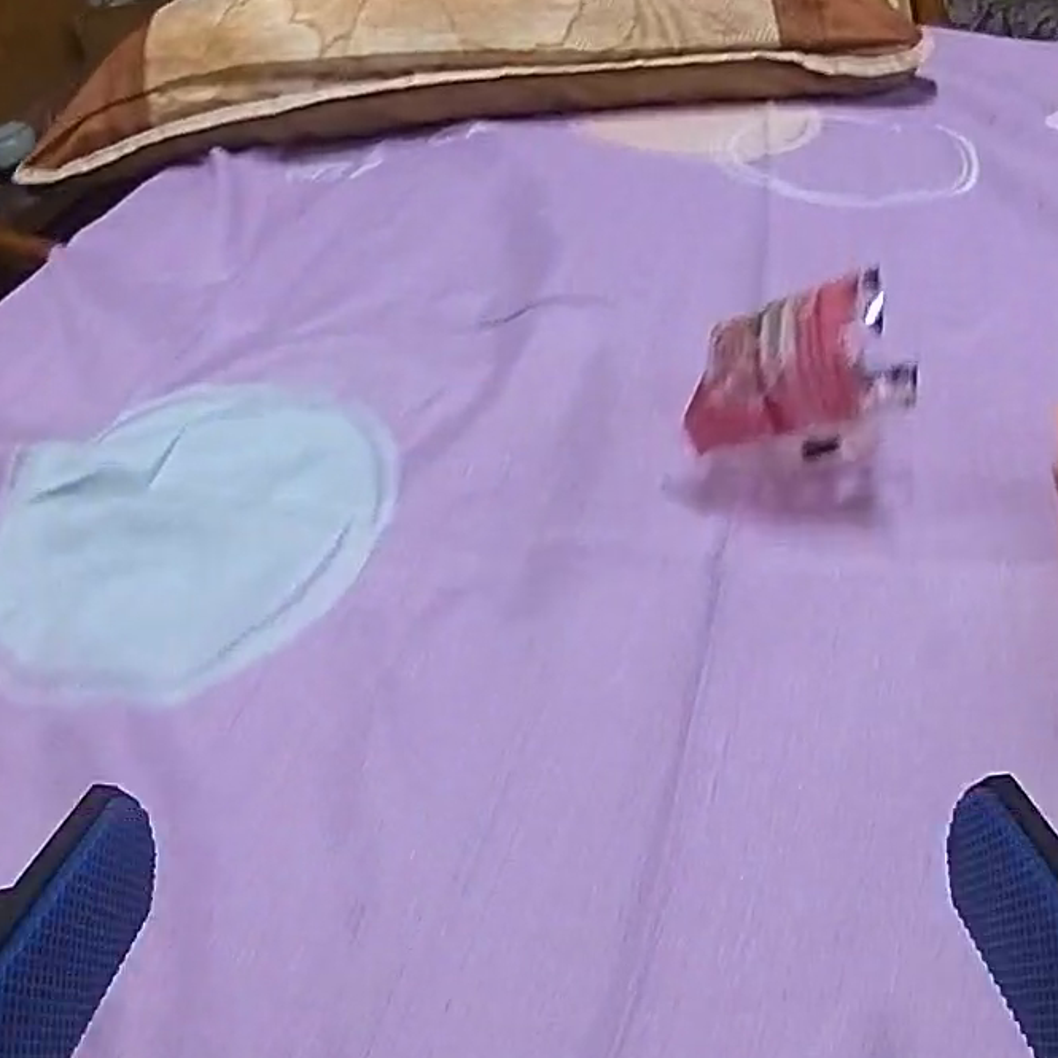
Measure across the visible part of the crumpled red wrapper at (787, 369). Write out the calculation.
Real size ~ 4.6 cm
Endpoints: (764, 305), (820, 457)
Size in pixels = sqrt((820 - 764)**2 + (457 - 305)**2) = 162 px
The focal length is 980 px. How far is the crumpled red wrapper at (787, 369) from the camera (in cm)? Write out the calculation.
Depth = focal length * real size / size in pixels = 980 * 4.6 / 162 = 27.8 cm
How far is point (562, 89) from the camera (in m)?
0.557
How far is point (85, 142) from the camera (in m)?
0.549
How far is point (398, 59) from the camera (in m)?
0.545
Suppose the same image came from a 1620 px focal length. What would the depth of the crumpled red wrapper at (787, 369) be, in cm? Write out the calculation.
Depth = focal length * real size / size in pixels = 1620 * 4.6 / 162 = 46.0 cm
